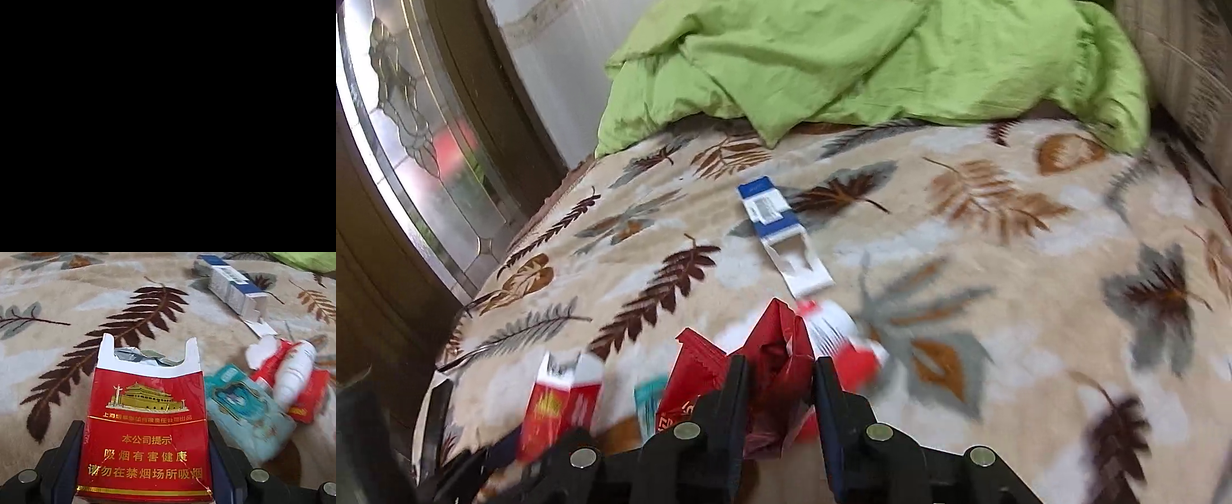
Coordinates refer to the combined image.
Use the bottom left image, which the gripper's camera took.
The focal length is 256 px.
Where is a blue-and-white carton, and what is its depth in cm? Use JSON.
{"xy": [232, 287], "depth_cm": 27.7}
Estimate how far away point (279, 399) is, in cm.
17.9
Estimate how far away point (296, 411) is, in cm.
18.3
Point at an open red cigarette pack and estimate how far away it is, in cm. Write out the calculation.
Location: (145, 436)
Edge pixels: (86, 417), (207, 419)
Size in pixels = √((207 − 86)² + (419 − 417)²) = 121 px
Actual size ≈ 5.4 cm
Depth = focal length × actual size / size in pixels = 256 × 5.4 / 121 = 11.4 cm
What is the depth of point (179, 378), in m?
0.12
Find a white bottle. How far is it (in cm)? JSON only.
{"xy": [294, 374], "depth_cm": 18.9}
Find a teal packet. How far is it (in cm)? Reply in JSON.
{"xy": [245, 416], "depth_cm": 15.9}
